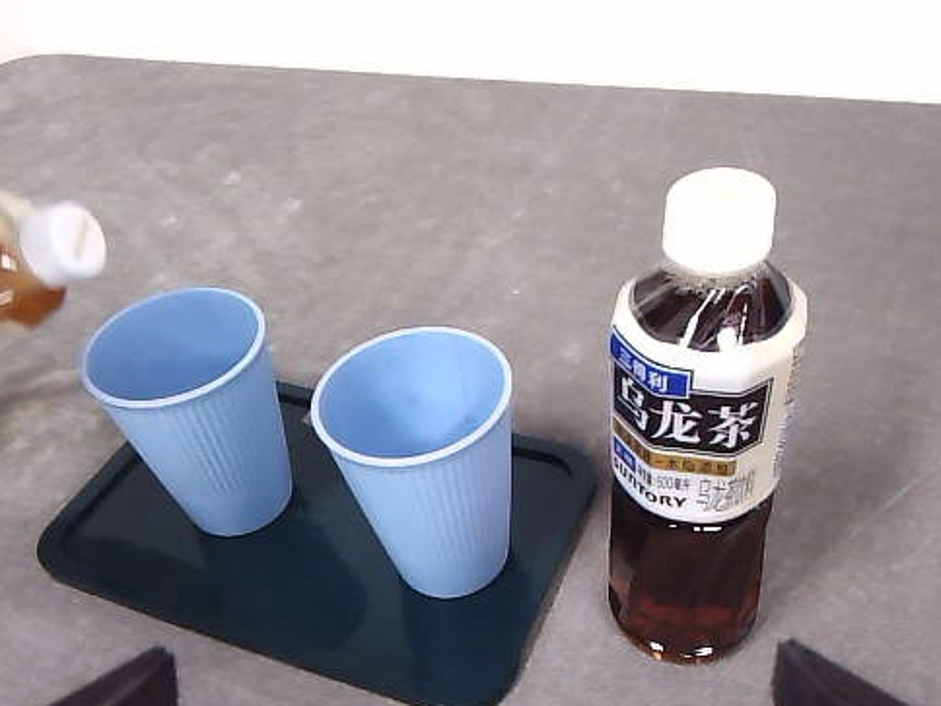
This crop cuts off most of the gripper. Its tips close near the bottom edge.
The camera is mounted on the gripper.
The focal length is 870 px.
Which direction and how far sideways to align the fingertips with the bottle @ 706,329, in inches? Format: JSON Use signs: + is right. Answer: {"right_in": 2.6}
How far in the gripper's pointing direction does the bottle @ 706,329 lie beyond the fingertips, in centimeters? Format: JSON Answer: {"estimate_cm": 14.8}
